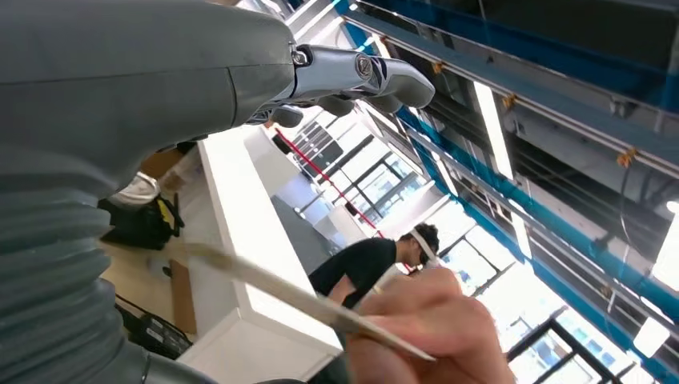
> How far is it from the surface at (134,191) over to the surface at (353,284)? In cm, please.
138.5 cm
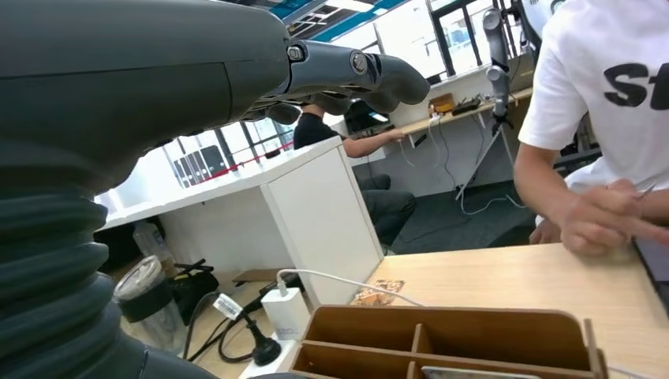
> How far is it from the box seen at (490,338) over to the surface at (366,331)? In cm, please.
9.3 cm
